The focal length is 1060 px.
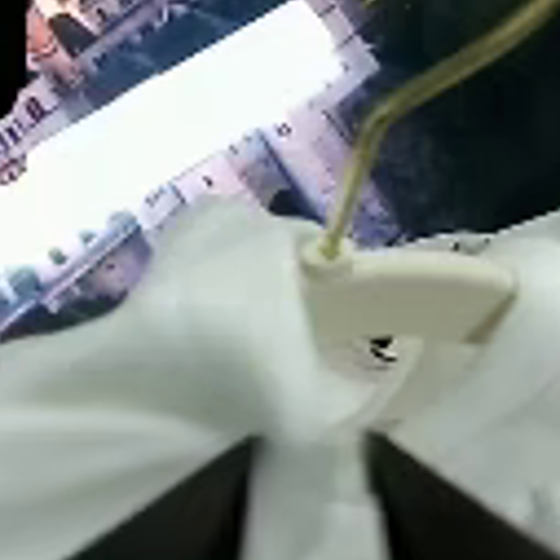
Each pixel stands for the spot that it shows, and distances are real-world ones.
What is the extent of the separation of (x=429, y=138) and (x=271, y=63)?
0.097 meters

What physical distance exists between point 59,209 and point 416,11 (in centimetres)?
23.2

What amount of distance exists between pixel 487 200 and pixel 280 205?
0.379ft

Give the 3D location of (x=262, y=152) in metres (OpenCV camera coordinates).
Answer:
(-0.010, -0.069, 0.577)

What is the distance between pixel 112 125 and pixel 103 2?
0.073 metres

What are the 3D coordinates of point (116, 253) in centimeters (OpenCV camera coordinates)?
(-8.5, -1.4, 55.1)

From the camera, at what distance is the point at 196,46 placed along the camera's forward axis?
587 millimetres

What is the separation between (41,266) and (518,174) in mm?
264

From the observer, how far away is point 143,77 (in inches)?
22.77

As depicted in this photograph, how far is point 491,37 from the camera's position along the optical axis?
60.9cm

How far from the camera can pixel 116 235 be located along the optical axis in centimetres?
55.3

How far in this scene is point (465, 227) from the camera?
1.900ft

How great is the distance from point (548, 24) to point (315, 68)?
0.474ft

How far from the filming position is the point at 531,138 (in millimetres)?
599

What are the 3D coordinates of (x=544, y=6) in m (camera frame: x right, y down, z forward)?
(0.154, -0.159, 0.621)

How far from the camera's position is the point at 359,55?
1.961 ft

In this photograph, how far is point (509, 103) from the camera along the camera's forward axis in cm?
60.3

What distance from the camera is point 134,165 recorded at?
1.851 feet
